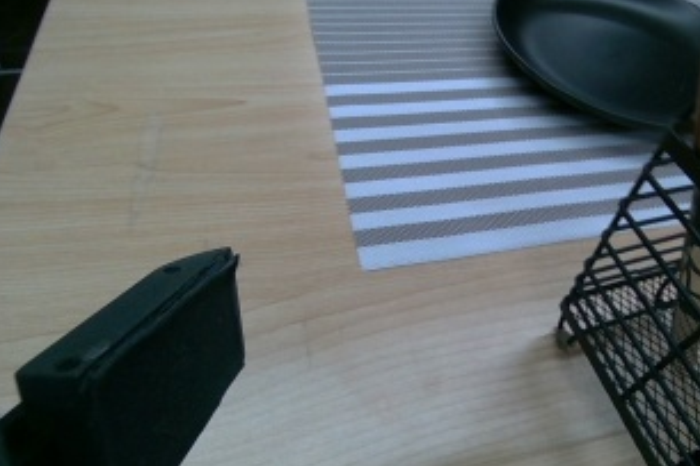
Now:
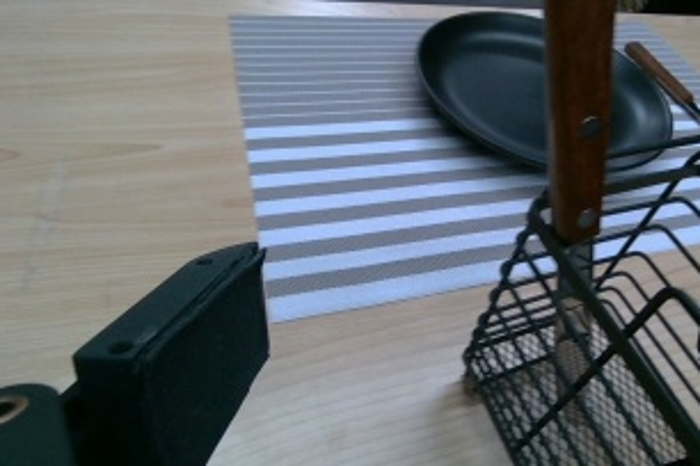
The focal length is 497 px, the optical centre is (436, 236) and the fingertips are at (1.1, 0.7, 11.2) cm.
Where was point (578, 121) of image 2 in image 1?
out of view
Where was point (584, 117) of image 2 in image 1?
out of view
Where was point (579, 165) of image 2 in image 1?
out of view
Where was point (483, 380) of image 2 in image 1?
[587, 328]
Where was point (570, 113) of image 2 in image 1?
out of view
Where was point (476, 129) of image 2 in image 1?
[560, 86]
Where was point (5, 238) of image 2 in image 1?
[111, 185]
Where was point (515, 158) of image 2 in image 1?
[601, 116]
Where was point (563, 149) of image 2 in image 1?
out of view
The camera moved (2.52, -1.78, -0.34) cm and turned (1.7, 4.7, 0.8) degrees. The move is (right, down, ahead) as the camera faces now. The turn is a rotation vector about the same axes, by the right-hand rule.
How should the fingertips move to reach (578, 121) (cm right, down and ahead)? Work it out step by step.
In image 1: out of view, so can't triangulate
Estimated depth ≈ 12.2 cm
Right of the camera = (x - centre x) × depth / focal length = (578 - 436) × 12.2 / 497 = 3.5 cm
Down from the camera = (y - centre y) × depth / focal length = (121 - 236) × 12.2 / 497 = -2.8 cm
Offset = (right, down, depth) - fingertips = (3.5, -2.8, 12.2) - (1.1, 0.7, 11.2) = (2.4, -3.5, 1.0) cm
Between the fingers? no
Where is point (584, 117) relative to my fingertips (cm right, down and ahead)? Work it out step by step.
In image 1: out of view, so can't triangulate
Estimated depth ≈ 12.2 cm
Right of the camera = (x - centre x) × depth / focal length = (584 - 436) × 12.2 / 497 = 3.6 cm
Down from the camera = (y - centre y) × depth / focal length = (117 - 236) × 12.2 / 497 = -2.9 cm
Offset = (right, down, depth) - fingertips = (3.6, -2.9, 12.2) - (1.1, 0.7, 11.2) = (2.5, -3.6, 1.0) cm
Between the fingers? no
